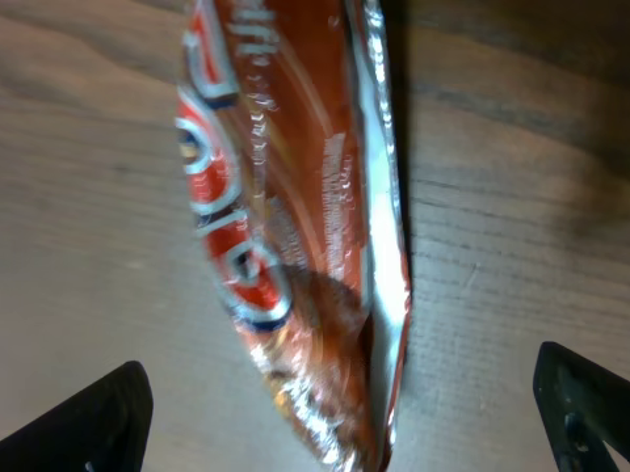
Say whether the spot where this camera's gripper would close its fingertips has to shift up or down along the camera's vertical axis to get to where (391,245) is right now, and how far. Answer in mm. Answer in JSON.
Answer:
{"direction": "up", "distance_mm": 32}

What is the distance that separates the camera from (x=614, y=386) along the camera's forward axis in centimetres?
7.3

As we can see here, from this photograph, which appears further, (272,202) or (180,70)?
(180,70)

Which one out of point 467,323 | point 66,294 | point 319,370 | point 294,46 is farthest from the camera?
point 66,294

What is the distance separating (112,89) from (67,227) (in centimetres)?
5.9

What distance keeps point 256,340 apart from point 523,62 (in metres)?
0.093

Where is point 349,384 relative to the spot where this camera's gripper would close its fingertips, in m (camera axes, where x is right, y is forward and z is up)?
(0.006, 0.021, -0.006)

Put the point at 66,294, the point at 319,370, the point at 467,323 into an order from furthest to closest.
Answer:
the point at 66,294, the point at 467,323, the point at 319,370

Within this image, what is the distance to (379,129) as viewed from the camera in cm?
10.6

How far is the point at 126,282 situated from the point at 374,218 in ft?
0.333

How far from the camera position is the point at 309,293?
4.18 inches

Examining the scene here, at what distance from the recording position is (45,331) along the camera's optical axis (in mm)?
189

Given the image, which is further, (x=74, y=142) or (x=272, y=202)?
(x=74, y=142)

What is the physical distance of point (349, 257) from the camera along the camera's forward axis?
0.111 meters

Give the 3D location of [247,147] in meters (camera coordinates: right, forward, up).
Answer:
(-0.014, 0.090, 0.019)

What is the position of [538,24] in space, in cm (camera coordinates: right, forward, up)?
(5.0, 9.2, 4.7)

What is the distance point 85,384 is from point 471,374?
0.172m

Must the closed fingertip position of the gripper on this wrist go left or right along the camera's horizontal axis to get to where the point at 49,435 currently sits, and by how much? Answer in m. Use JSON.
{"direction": "left", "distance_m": 0.044}

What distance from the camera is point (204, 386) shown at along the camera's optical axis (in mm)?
180

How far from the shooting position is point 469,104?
104 mm

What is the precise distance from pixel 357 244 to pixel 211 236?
37 millimetres

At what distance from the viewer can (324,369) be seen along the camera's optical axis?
111 millimetres

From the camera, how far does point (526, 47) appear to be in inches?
3.74

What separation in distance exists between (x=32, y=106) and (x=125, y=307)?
7.8 cm

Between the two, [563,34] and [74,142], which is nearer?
[563,34]

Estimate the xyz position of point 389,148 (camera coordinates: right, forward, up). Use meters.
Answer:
(0.019, 0.107, 0.022)

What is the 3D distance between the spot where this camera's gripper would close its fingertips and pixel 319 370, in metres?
0.016
